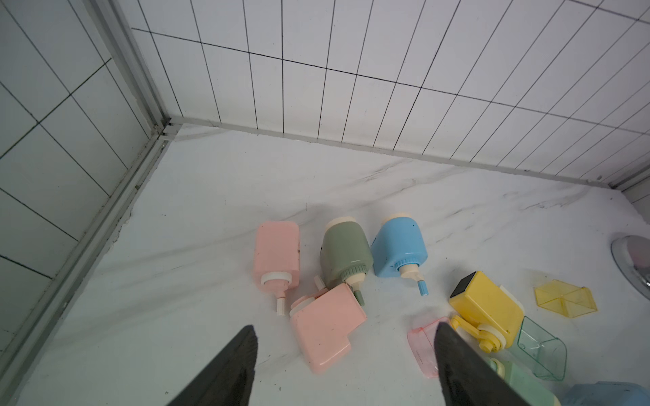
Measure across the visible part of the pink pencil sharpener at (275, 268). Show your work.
Physical span ≈ 5.0 cm
Opposite edges: (253, 268), (299, 268)
Span in the image = 299 - 253 = 46 px
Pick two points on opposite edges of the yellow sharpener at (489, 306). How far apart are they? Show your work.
Physical span ≈ 7.9 cm
Opposite edges: (469, 333), (504, 288)
Span in the image = √((504 - 469)² + (333 - 288)²) = 57 px
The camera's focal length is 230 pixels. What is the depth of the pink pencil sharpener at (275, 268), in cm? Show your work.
Distance = focal length · physical span / span in the image = 230 · 5.0 / 46 = 25.0 cm
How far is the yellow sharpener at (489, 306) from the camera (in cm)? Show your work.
Distance = focal length · physical span / span in the image = 230 · 7.9 / 57 = 31.9 cm
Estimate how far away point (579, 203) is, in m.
0.549
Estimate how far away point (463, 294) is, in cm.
32.1
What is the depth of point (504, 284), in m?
0.390
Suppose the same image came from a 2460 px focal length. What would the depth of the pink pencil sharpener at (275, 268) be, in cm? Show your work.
Distance = focal length · physical span / span in the image = 2460 · 5.0 / 46 = 267.4 cm
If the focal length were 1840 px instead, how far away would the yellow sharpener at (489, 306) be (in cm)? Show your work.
Distance = focal length · physical span / span in the image = 1840 · 7.9 / 57 = 255.0 cm
